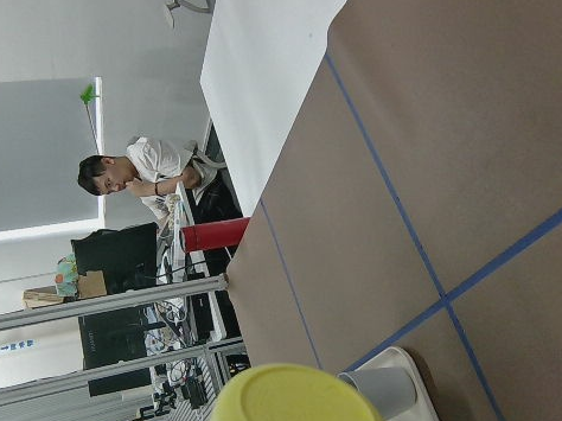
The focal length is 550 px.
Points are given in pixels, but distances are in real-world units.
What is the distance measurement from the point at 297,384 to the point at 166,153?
251.1cm

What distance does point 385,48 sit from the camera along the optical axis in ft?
2.238

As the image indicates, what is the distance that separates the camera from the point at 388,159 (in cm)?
70.9

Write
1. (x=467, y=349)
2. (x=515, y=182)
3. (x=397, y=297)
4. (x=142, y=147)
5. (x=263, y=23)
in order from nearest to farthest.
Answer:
1. (x=515, y=182)
2. (x=467, y=349)
3. (x=397, y=297)
4. (x=263, y=23)
5. (x=142, y=147)

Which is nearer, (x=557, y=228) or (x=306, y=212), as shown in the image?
(x=557, y=228)

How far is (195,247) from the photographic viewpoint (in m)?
1.321

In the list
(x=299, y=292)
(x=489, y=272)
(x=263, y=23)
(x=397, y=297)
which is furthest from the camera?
(x=263, y=23)

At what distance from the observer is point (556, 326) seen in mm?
508

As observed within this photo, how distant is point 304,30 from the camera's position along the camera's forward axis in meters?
1.091

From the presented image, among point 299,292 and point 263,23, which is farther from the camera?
point 263,23

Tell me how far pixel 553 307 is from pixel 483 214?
0.373 ft

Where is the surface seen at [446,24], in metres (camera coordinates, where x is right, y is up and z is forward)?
(0.171, 0.193, 0.584)

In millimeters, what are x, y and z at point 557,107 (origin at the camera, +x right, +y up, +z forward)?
(233, 87, 477)

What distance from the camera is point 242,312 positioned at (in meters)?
1.374

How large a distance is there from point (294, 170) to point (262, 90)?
0.424m

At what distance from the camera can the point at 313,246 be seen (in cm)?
94.4

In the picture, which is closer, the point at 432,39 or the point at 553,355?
the point at 553,355

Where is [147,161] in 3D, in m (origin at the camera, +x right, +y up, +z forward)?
(-0.643, 0.235, 2.612)

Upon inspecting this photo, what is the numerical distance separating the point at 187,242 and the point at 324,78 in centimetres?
62.4

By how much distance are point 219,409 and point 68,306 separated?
122.6 cm

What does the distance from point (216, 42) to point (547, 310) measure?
1.298 m

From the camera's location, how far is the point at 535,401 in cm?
54.2

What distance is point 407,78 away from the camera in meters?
0.652
